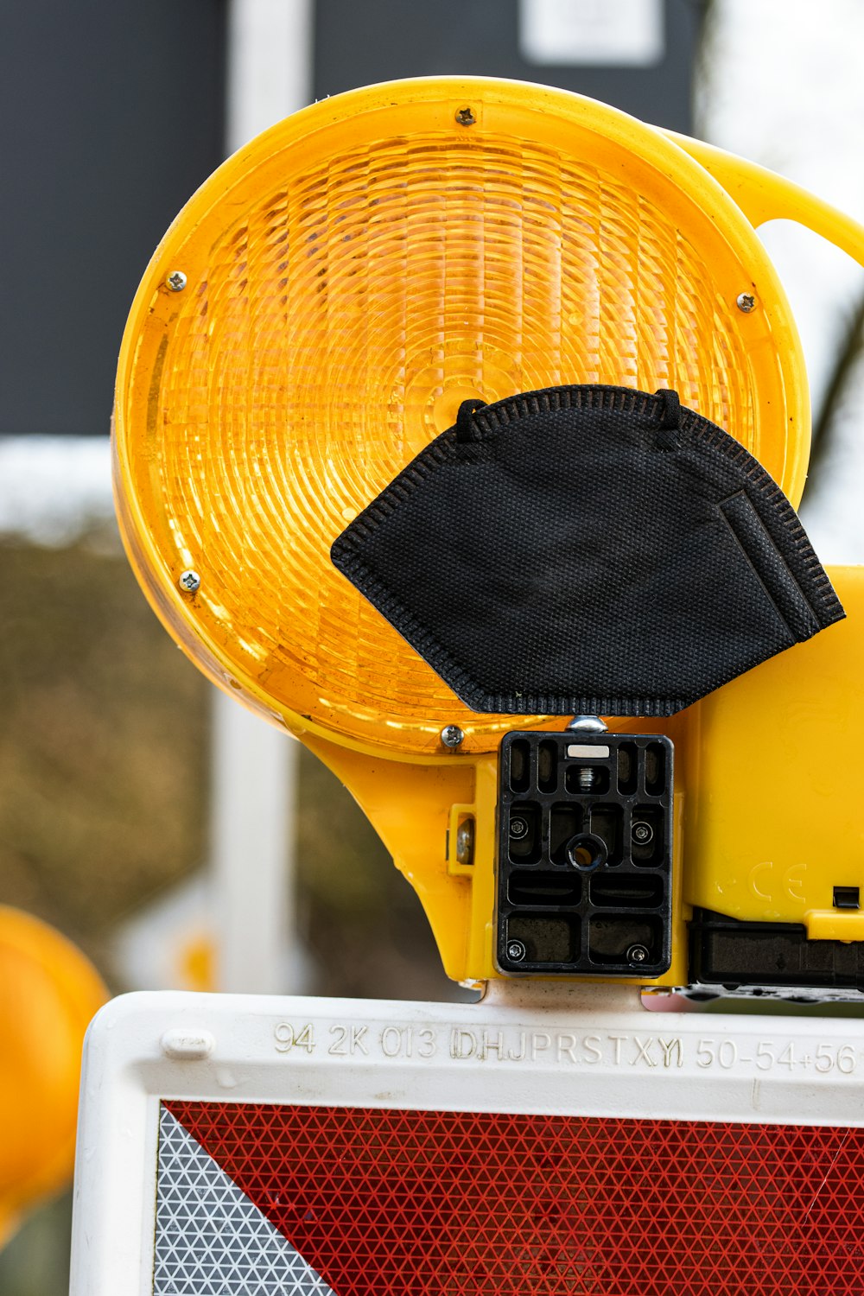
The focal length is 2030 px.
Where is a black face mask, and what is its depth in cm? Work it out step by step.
Location: (587, 557)
Endpoints: (334, 542), (824, 573)
Apparent size = sqrt((824 - 334)^2 + (573 - 542)^2) = 491 px
Real size: about 14.3 cm
Distance = focal length * real size / apparent size = 2030 * 14.3 / 491 = 59.1 cm
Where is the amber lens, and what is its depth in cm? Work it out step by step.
Location: (391, 355)
Endpoints: (148, 583), (661, 137)
Apparent size = sqrt((661 - 148)^2 + (583 - 137)^2) = 680 px
Real size: about 21.0 cm
Distance = focal length * real size / apparent size = 2030 * 21.0 / 680 = 62.7 cm
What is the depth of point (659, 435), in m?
0.594
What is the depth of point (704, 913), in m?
0.601
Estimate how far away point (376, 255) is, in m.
0.625
